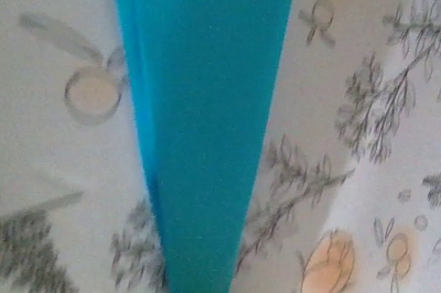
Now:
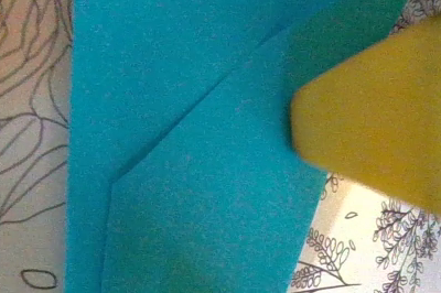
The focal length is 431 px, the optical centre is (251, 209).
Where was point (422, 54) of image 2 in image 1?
out of view
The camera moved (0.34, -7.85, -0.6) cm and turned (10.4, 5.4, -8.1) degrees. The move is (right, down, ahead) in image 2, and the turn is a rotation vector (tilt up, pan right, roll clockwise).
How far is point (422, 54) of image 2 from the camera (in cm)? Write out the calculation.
In image 1: out of view, so can't triangulate
Depth by eye ≈ 6.8 cm
